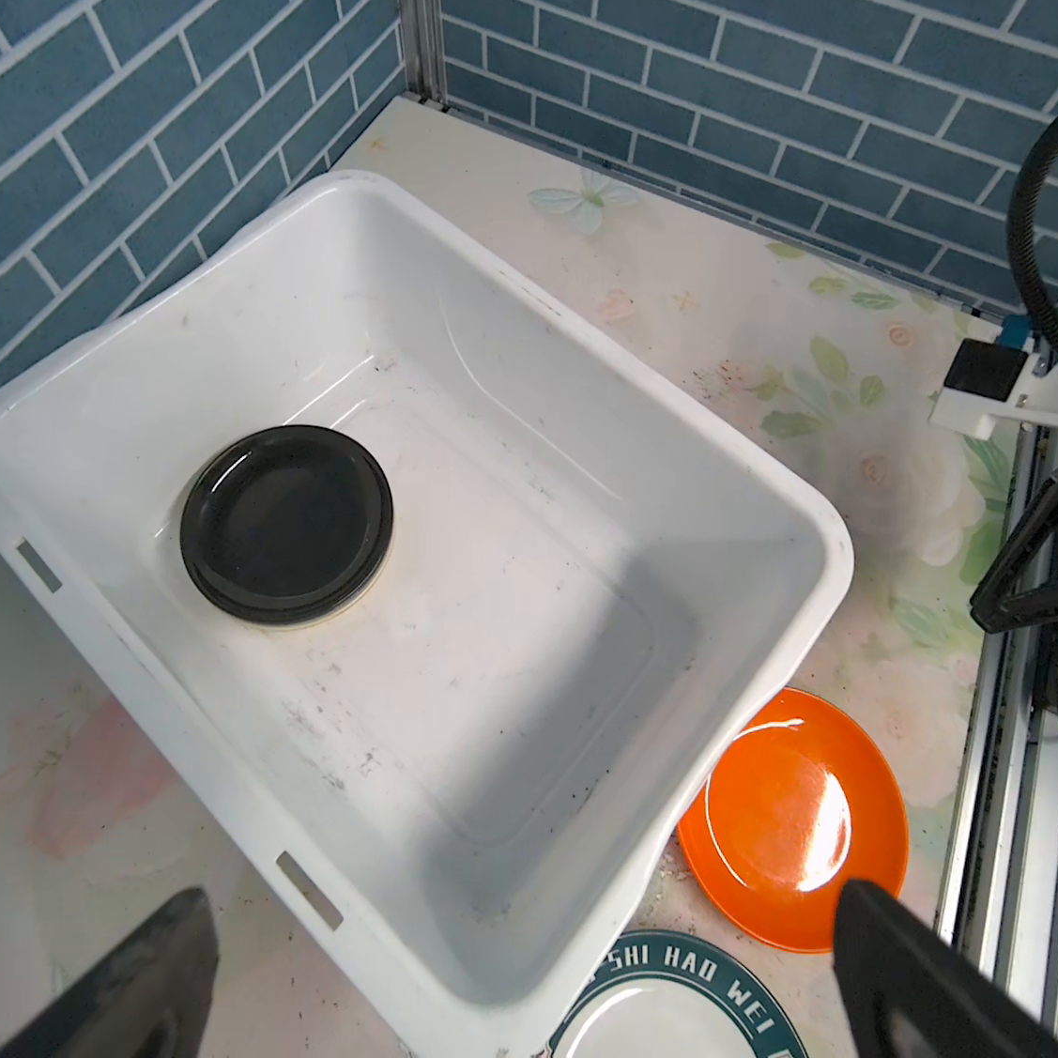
Prompt: With the gripper at the image centre, which of its sides is more likely to bump the black plate at 292,508, left or right?
Response: left

Prompt: Of two statements, 'the black plate at 292,508 is left of the centre' and 'the black plate at 292,508 is right of the centre', which is true, the first or the second?
Response: the first

